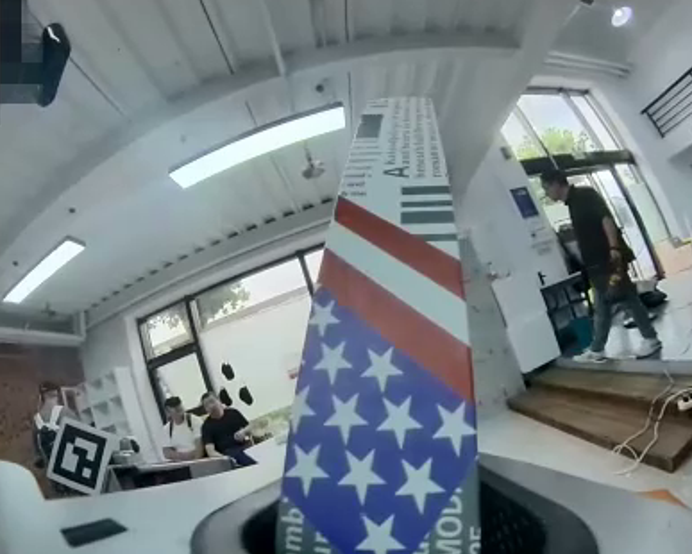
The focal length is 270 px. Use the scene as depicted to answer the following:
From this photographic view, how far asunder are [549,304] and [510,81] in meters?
2.545

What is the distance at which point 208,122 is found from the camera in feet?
5.961

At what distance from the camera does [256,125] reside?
2.016 m

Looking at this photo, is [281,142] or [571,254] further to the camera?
[571,254]

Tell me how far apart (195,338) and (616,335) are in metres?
5.221

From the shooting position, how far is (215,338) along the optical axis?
3.604 metres

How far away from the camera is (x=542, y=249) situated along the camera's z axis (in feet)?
10.197

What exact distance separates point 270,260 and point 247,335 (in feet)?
3.466

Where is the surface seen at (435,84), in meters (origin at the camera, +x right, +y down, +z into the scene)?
(0.699, -1.684, 2.048)

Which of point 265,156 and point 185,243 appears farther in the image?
point 185,243

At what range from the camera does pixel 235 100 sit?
1.636 m

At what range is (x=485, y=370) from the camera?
2393 mm

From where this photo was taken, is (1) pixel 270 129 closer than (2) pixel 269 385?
Yes

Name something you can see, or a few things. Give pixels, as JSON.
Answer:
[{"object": "book", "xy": [385, 470]}]

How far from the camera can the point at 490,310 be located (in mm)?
2546

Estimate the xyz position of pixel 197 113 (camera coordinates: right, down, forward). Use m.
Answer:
(-0.950, -1.041, 1.550)

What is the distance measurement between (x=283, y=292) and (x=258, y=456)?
8.060 ft

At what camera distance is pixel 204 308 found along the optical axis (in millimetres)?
3735
